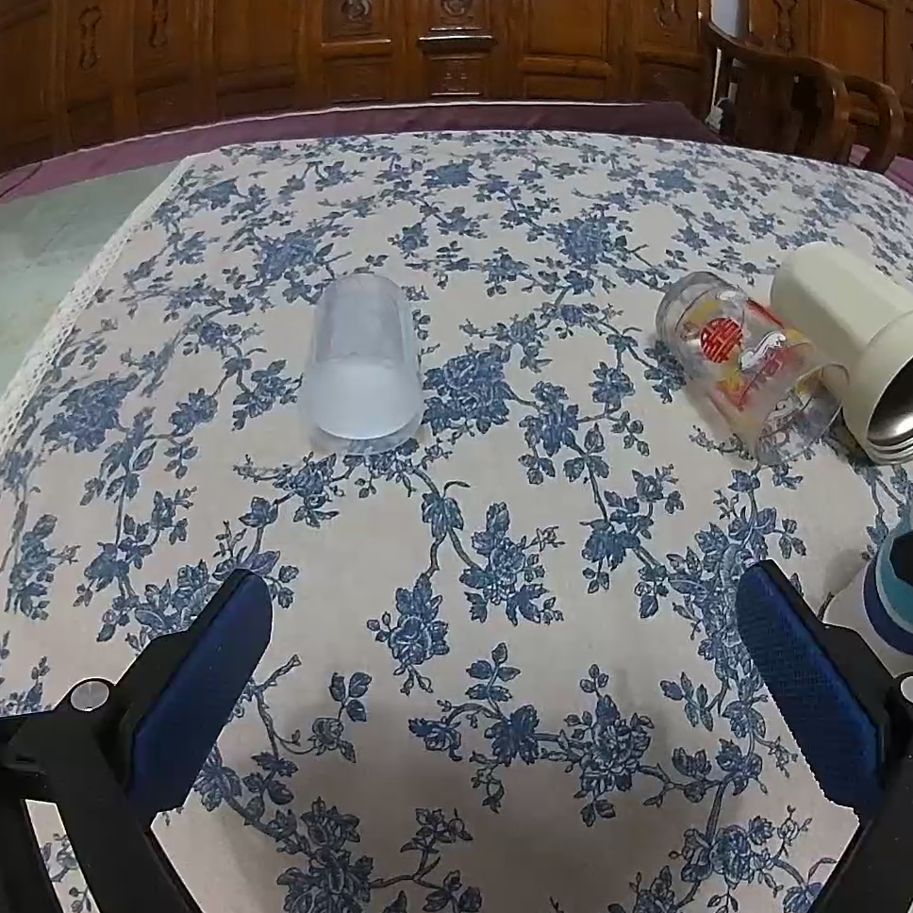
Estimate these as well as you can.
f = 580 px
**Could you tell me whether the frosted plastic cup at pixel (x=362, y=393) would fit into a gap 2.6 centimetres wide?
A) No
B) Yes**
A)

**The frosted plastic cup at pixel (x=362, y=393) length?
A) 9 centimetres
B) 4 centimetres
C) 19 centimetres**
A)

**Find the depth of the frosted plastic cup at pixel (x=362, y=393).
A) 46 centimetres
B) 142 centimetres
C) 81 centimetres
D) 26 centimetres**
D)

